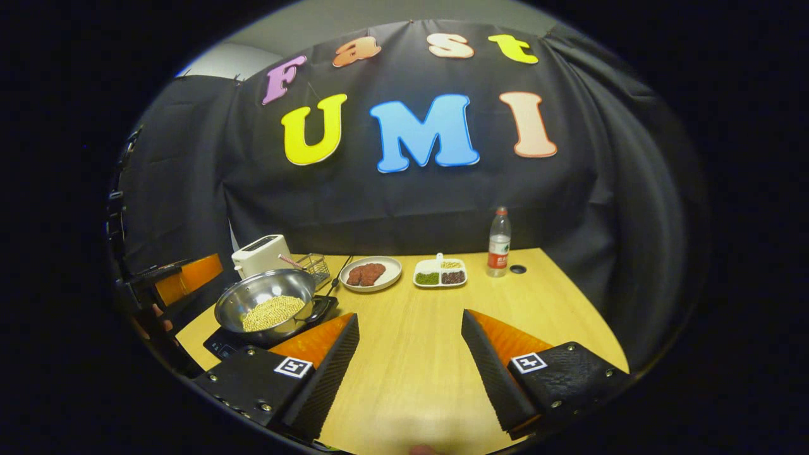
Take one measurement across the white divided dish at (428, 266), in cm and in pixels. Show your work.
True size: about 16.2 cm
Edge pixels: (414, 271), (466, 268)
Apparent size = sqrt((466 - 414)^2 + (271 - 268)^2) = 52 px
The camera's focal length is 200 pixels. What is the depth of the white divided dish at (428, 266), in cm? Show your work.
Depth = focal length * true size / apparent size = 200 * 16.2 / 52 = 62.3 cm
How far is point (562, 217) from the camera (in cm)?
59.4
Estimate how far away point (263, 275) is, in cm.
43.1
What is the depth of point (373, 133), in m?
0.641
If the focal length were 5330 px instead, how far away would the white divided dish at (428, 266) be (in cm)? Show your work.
Depth = focal length * true size / apparent size = 5330 * 16.2 / 52 = 1660.5 cm
